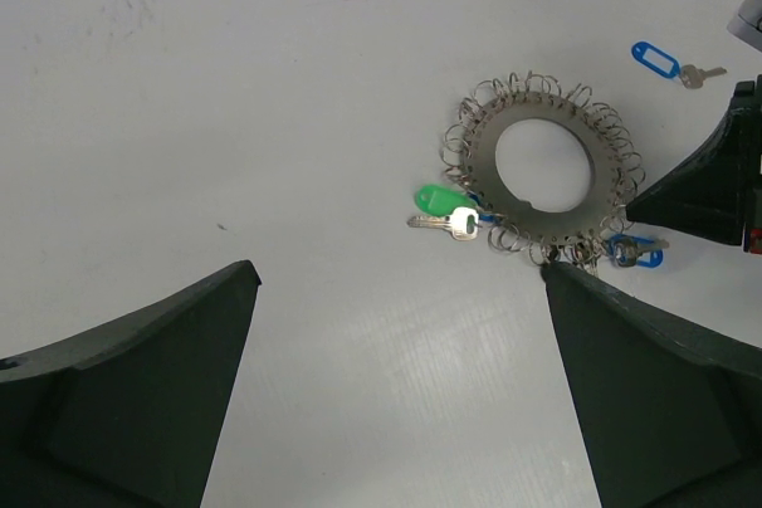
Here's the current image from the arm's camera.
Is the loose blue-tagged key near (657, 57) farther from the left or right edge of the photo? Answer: Left.
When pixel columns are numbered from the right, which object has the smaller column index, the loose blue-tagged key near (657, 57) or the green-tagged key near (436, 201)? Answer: The loose blue-tagged key.
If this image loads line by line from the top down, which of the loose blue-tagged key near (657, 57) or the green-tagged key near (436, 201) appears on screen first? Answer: The loose blue-tagged key.
